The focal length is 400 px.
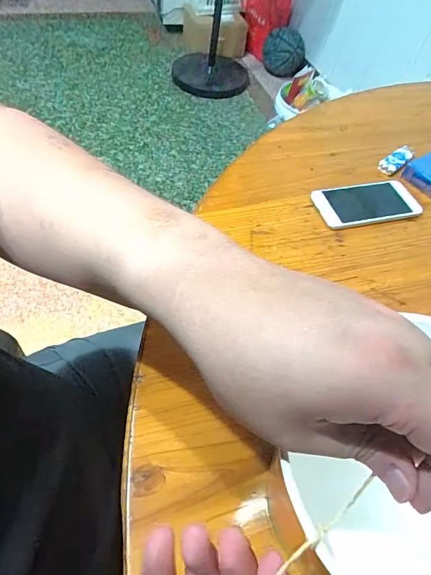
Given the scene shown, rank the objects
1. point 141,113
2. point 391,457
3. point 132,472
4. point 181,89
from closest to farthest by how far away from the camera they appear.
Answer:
point 391,457 → point 132,472 → point 141,113 → point 181,89

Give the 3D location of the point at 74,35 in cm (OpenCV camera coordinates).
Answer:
(-81.4, -145.6, 229.2)

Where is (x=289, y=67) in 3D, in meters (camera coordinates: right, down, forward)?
(0.401, -1.197, 2.160)

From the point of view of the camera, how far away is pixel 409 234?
1.574 feet

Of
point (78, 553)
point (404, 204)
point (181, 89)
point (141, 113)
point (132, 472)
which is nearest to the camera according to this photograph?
point (78, 553)

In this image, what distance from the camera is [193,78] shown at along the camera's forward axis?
2.154 metres

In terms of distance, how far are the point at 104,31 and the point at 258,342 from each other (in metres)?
2.749

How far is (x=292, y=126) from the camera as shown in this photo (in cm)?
59.5

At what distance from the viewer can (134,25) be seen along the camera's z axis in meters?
2.448

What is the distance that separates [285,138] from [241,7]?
6.720ft

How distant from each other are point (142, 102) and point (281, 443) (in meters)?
2.056

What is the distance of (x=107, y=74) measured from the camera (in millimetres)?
2174

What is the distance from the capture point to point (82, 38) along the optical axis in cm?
225.6

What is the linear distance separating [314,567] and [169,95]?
2.135 metres

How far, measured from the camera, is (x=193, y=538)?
19.1cm

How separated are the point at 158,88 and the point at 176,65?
0.188m

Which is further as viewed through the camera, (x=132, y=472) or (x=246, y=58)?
(x=246, y=58)

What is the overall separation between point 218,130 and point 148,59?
2.176ft

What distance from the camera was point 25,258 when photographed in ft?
0.903

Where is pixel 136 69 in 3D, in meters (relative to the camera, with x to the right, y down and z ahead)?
(-0.438, -1.203, 2.193)

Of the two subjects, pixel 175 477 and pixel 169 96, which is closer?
pixel 175 477

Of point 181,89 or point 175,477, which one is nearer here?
point 175,477

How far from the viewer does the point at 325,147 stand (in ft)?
1.856
